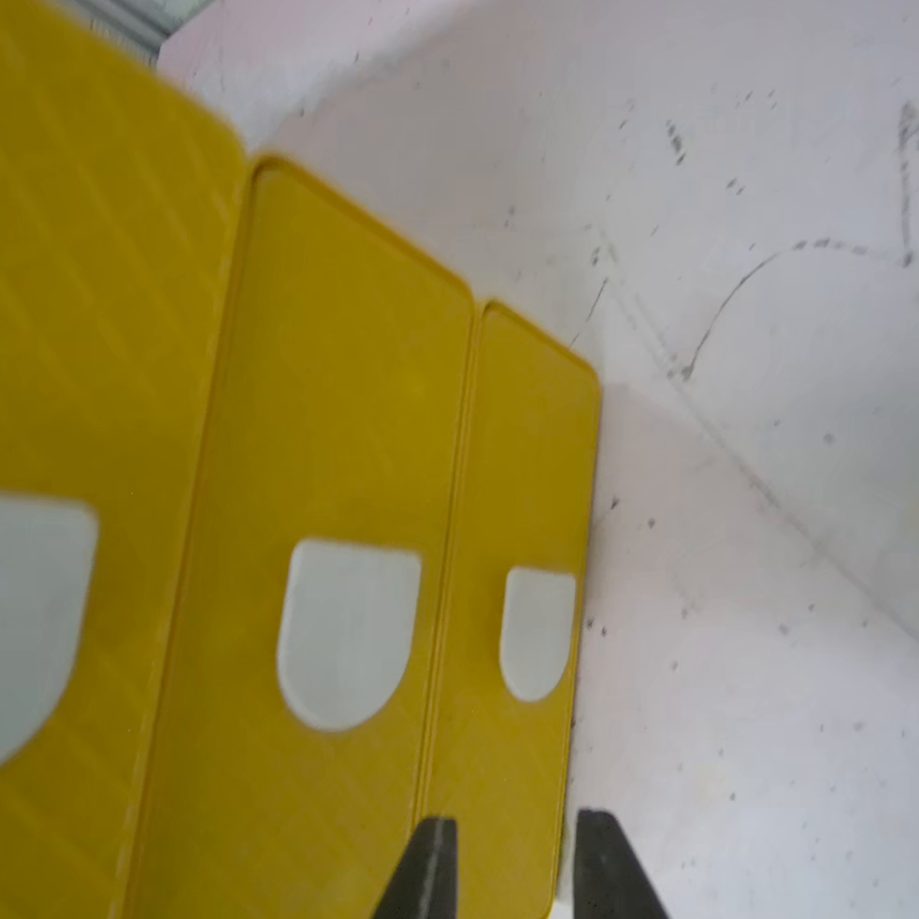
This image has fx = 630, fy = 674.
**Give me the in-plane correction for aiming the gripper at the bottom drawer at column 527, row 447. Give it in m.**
0.005 meters to the right, then 0.008 meters up.

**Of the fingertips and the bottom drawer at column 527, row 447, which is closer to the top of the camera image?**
The bottom drawer at column 527, row 447.

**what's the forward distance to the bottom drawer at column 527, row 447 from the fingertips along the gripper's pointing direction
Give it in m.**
0.126 meters.

